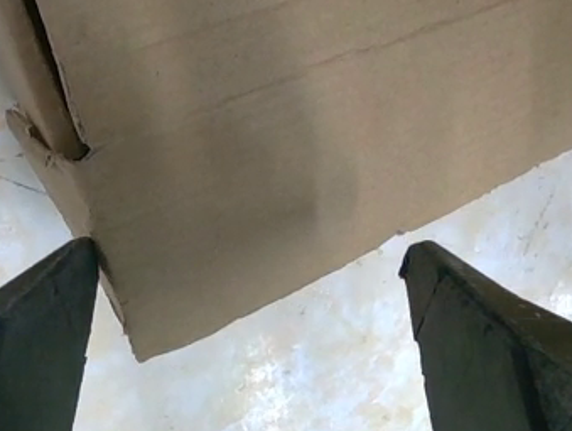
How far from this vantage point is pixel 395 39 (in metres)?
0.163

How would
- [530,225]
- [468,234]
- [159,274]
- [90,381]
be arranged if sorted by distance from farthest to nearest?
[530,225] > [468,234] > [90,381] > [159,274]

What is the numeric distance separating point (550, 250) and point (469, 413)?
25.1 cm

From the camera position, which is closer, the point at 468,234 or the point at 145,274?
the point at 145,274

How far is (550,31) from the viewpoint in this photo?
190 mm

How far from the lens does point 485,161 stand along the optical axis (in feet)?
0.642

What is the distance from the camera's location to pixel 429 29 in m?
0.168

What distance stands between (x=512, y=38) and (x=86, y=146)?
120 millimetres

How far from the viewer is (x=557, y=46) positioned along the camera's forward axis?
0.635ft

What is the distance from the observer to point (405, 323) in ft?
0.992

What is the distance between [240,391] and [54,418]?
0.152 meters

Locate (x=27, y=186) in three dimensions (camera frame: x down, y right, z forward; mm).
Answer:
(-9, -78, 195)

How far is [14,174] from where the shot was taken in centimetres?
19.2

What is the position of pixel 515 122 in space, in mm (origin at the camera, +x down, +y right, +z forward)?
(-28, 68, 197)

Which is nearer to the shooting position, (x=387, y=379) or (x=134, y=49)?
(x=134, y=49)

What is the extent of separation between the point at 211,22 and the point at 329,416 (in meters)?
0.208

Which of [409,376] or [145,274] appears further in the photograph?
[409,376]

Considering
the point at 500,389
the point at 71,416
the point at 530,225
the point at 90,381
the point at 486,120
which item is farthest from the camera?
the point at 530,225

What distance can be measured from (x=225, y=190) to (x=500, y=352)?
0.250ft

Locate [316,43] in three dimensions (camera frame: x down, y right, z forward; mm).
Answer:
(-40, 7, 152)

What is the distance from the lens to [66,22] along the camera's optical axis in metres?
0.123

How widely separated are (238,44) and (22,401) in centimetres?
8.3

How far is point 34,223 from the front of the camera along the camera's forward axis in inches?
7.86
